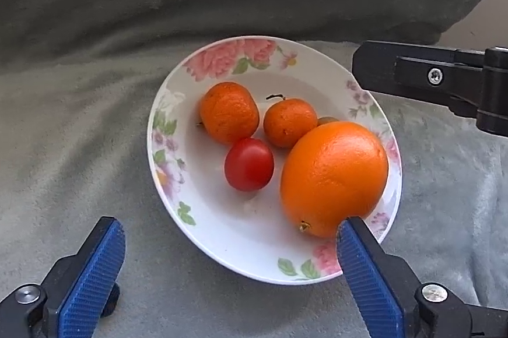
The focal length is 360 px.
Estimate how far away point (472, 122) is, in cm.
33.3
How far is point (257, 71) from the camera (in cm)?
26.8
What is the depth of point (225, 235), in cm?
19.9
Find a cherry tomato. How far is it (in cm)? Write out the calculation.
Position in the image: (249, 162)
Opposite edges: (249, 138), (249, 191)
Apparent size = 191 - 138 = 53 px
Actual size ≈ 3.3 cm
Depth = focal length × actual size / apparent size = 360 × 3.3 / 53 = 22.4 cm
